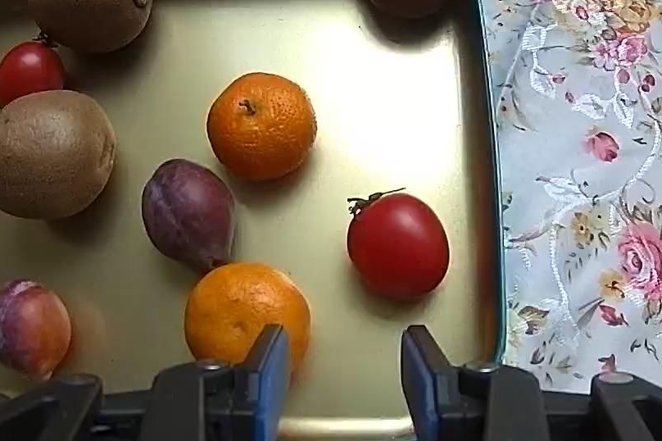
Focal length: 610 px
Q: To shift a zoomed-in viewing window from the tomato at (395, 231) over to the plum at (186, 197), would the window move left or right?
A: left
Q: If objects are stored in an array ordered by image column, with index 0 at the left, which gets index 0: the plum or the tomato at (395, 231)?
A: the plum
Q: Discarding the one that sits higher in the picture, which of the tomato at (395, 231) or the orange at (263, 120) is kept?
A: the tomato
